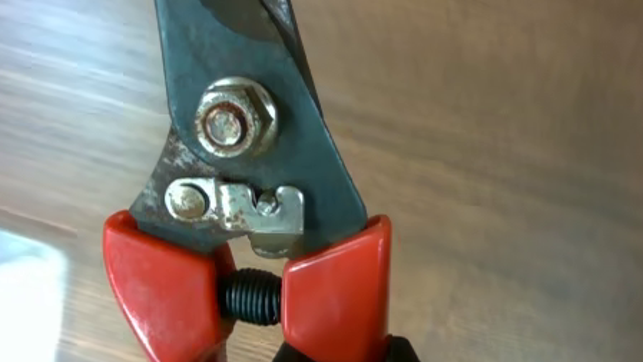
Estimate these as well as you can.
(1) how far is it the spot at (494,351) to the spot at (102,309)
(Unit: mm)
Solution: approx. 204 mm
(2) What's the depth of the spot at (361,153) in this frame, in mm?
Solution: approx. 222 mm
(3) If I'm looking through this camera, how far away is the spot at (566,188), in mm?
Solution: approx. 210 mm
